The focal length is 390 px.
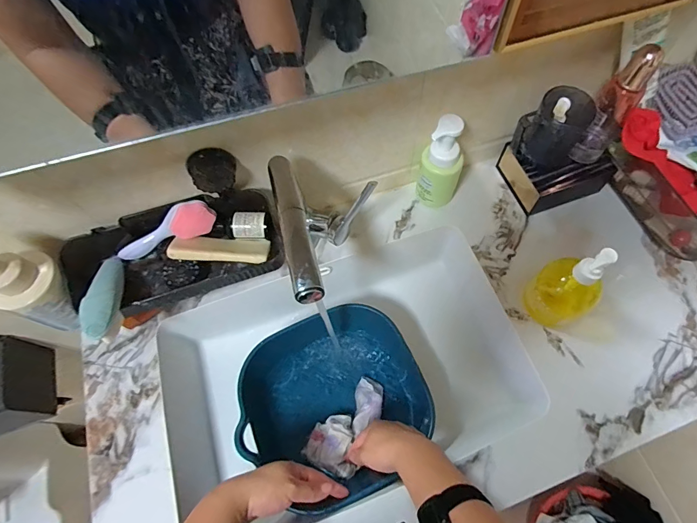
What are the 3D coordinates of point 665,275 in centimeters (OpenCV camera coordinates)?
(52.1, 2.3, 60.2)

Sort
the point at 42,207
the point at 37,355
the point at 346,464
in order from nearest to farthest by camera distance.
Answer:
the point at 42,207 < the point at 346,464 < the point at 37,355

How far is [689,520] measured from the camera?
3.151 feet

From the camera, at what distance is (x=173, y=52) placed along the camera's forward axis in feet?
2.247

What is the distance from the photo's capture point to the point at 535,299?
54.2cm

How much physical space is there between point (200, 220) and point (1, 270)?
22.0cm

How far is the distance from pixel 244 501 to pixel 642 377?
0.555 metres

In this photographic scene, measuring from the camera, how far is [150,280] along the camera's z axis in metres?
0.573

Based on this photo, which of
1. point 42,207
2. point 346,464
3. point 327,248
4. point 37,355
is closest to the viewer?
point 42,207

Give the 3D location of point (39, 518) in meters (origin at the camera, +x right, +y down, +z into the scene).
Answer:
(-0.874, 0.733, 1.197)

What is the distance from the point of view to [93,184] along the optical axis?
511 mm

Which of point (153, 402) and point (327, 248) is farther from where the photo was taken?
point (327, 248)

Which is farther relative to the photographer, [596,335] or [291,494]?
[596,335]

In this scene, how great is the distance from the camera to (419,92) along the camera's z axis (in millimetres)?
515

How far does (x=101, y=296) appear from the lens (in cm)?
50.4

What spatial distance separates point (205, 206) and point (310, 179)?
15.6 centimetres

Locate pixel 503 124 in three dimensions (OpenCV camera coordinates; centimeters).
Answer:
(26.0, -22.8, 63.3)

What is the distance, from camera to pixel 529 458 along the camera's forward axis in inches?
20.11

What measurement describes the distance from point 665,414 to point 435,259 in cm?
40.7

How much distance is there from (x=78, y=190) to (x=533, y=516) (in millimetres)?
1389

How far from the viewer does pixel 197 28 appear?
65.0cm

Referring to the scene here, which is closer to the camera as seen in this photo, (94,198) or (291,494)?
(291,494)

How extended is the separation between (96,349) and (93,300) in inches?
5.56
